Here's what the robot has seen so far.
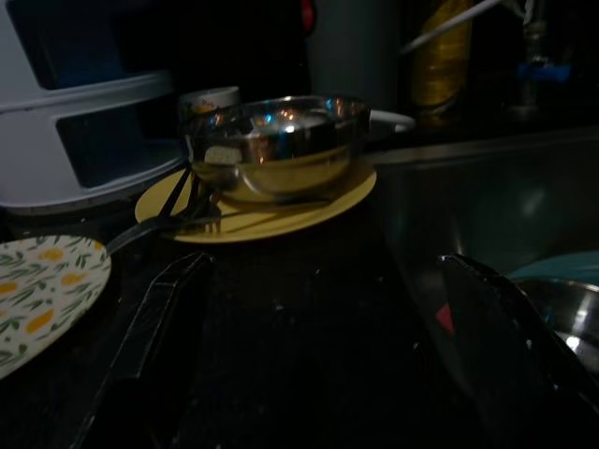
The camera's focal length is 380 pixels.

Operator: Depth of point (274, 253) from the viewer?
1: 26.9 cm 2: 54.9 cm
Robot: 1
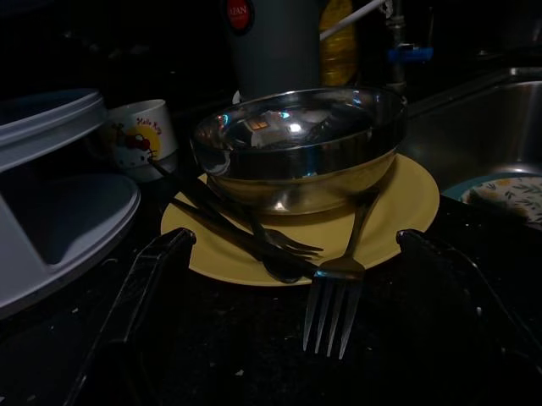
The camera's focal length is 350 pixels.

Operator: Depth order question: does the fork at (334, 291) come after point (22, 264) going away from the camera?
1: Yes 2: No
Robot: 2
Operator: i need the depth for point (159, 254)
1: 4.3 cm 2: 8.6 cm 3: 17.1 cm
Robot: 2
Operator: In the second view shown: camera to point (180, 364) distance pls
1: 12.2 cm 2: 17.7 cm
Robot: 2
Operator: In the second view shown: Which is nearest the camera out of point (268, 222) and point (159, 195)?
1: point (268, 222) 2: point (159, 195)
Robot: 1
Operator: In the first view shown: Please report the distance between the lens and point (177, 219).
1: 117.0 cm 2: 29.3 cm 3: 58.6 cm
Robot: 2
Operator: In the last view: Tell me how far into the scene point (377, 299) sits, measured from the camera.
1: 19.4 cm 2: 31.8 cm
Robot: 1
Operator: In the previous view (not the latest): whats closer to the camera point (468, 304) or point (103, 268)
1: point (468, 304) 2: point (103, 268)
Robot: 1
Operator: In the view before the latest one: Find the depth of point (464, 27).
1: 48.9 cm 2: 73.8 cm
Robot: 1
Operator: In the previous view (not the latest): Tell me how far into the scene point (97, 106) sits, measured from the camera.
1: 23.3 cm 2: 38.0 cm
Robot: 2
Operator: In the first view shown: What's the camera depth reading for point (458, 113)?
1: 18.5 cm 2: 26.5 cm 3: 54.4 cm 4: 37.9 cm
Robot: 3
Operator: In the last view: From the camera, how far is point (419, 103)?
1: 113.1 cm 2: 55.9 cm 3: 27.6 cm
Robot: 2
